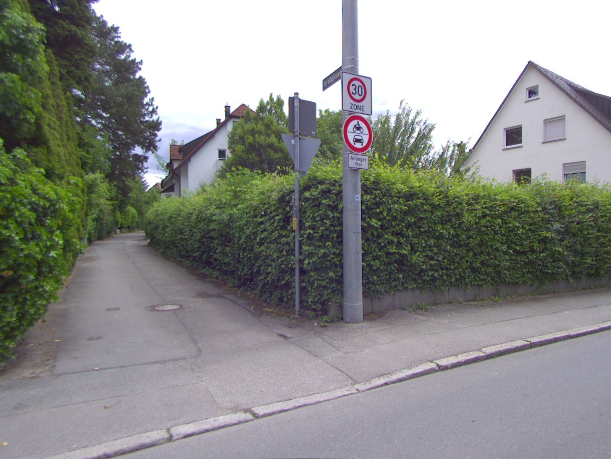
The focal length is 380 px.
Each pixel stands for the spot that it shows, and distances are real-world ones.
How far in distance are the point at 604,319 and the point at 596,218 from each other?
15.6 feet

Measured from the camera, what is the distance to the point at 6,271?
385 centimetres

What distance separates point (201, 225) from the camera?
1141 cm

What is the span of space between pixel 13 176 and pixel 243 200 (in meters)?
5.00

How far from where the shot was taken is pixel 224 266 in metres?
10.2

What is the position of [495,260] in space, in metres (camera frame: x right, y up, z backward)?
(4.19, -0.66, -8.26)

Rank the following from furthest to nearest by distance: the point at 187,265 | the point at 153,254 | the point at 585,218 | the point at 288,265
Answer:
the point at 153,254
the point at 187,265
the point at 585,218
the point at 288,265

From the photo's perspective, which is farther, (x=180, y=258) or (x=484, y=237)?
(x=180, y=258)

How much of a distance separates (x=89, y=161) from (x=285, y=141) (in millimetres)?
22678

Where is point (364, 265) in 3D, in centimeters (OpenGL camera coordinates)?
(103, -60, -652)

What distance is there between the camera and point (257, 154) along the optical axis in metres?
28.3

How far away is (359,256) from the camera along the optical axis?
6.43 m

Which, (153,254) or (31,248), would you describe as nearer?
(31,248)

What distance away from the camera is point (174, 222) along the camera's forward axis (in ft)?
50.6

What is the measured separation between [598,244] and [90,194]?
18541 mm

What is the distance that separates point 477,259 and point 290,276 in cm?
415

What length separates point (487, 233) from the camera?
26.1 ft

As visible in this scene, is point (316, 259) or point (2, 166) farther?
point (316, 259)

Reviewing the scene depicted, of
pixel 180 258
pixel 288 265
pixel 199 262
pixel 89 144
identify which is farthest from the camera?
pixel 89 144

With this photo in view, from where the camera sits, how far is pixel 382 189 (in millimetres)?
6644

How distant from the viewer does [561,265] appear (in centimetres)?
943

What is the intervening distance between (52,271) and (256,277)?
13.7 ft

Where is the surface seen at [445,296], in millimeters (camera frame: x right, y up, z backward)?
(2823, -1299, -7578)
